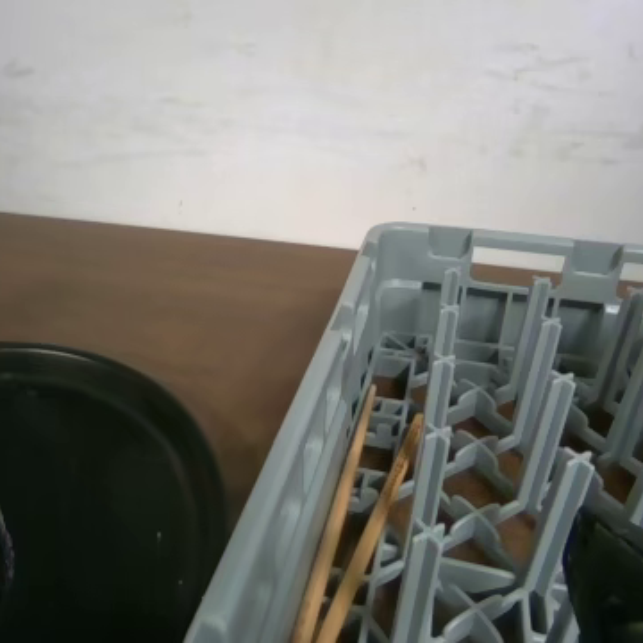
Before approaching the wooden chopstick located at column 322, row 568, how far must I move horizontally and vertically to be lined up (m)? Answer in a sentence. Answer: 0.019 metres to the right and 0.137 metres down should do it.
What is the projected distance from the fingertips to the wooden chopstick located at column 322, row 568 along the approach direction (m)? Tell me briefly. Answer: Close to 0.116 metres.
